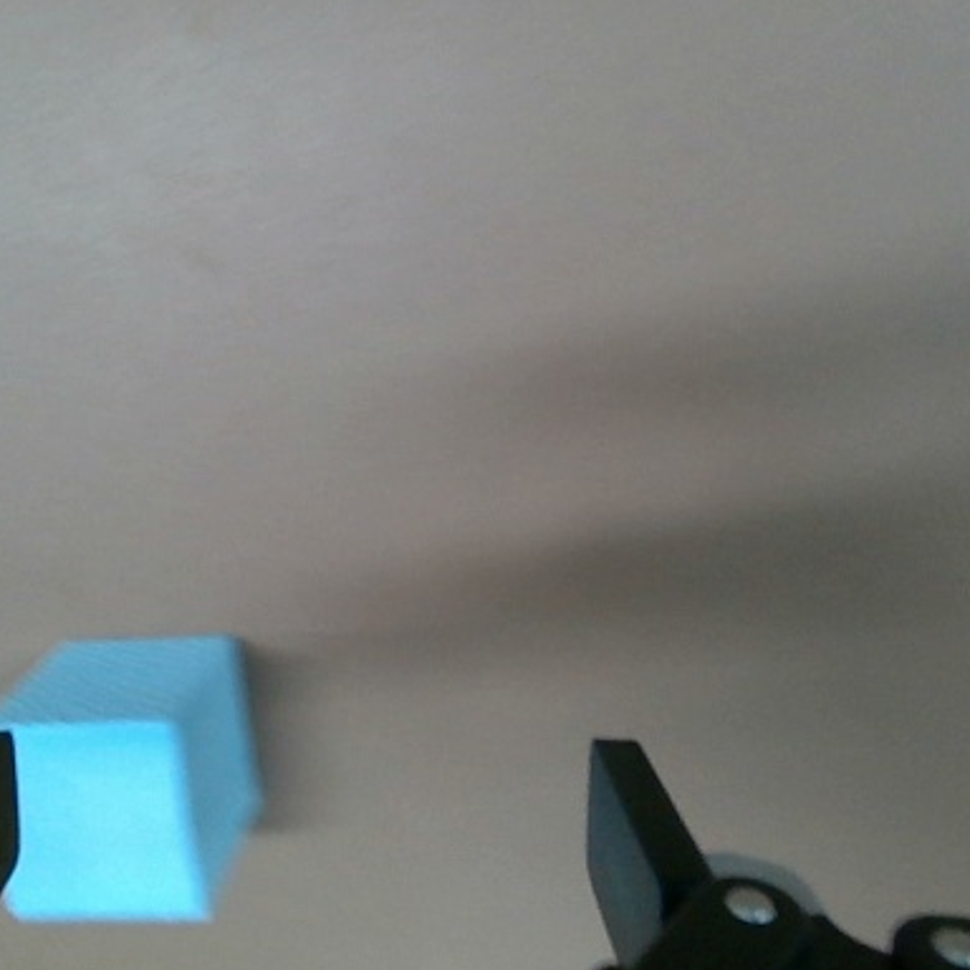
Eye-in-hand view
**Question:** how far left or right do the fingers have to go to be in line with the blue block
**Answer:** Left by 0.053 m

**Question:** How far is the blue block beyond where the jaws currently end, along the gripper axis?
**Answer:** Approx. 0.087 m

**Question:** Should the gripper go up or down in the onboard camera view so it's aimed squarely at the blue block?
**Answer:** Down

